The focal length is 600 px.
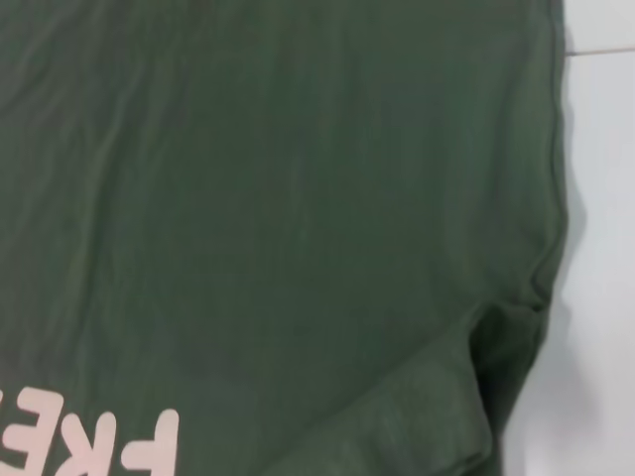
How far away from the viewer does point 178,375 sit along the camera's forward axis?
0.306m

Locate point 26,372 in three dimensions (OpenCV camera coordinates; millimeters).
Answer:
(-166, 74, 340)

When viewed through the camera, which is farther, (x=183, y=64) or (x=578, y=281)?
(x=183, y=64)

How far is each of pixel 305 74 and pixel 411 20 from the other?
6.9cm

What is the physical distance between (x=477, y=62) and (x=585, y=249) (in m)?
0.121

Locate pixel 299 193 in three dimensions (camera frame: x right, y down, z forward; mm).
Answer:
(-13, -25, 328)

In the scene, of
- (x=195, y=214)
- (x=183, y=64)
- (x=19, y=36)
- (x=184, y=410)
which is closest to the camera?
(x=184, y=410)

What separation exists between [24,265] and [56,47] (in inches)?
7.25

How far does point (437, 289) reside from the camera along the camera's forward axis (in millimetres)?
278

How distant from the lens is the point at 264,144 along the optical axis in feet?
1.154

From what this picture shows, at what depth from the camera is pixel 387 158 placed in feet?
1.047

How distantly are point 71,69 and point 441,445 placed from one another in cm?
36.8

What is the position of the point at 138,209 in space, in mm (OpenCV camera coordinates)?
(-111, -18, 363)

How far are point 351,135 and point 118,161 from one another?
15.6cm

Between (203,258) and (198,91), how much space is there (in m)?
0.121

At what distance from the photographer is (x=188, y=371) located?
1.000 feet

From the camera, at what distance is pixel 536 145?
0.293 metres

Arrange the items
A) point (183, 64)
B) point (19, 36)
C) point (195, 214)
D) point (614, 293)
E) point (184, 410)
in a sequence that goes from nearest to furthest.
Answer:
point (614, 293) → point (184, 410) → point (195, 214) → point (183, 64) → point (19, 36)

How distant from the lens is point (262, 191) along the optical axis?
13.27 inches

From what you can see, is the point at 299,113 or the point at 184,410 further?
the point at 299,113

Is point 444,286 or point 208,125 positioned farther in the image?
point 208,125

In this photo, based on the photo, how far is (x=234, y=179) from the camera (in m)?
0.348

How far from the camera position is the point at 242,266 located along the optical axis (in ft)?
1.051
